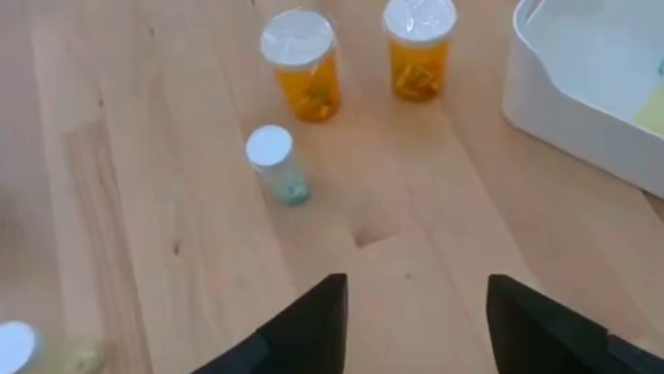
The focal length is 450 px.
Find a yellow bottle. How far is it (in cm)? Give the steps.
Pixel: (298, 33)
Edges: (283, 13), (334, 114)
Span in the image = √((334 - 283)² + (114 - 13)²) = 113 px
Real span ≈ 7.4 cm
Distance from the camera = focal length · real span / span in the image = 450 · 7.4 / 113 = 29.5 cm
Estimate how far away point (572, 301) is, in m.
0.271
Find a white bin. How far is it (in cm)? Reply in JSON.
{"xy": [602, 15], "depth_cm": 34.7}
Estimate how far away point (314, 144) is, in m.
0.323
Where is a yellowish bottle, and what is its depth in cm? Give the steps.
Pixel: (418, 13)
Edges: (389, 44), (449, 44)
Span in the image = 449 - 389 = 60 px
Real span ≈ 3.8 cm
Distance from the camera = focal length · real span / span in the image = 450 · 3.8 / 60 = 28.5 cm
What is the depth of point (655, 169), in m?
0.272
